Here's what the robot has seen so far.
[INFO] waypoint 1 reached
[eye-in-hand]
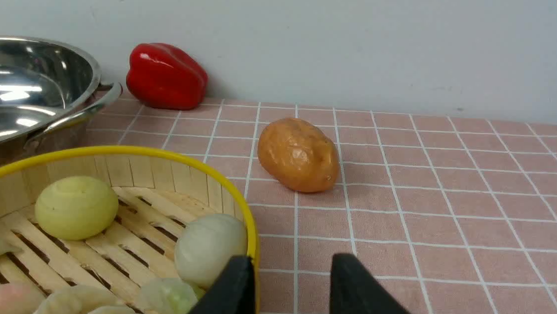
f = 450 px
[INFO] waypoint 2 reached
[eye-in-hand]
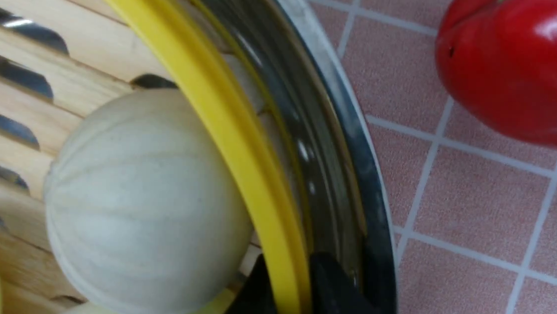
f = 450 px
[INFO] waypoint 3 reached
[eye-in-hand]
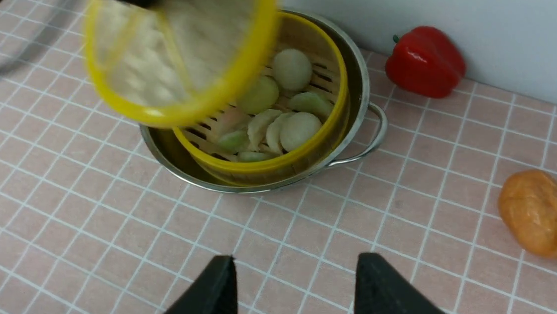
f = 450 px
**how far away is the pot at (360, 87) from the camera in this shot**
52.9 cm

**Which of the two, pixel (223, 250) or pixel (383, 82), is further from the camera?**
pixel (383, 82)

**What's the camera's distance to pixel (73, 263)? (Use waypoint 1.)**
31.4 cm

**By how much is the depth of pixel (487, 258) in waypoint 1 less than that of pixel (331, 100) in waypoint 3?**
19.2 cm

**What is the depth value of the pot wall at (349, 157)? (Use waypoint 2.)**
11.3 cm

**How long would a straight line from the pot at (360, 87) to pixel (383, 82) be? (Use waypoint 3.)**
9.9 cm

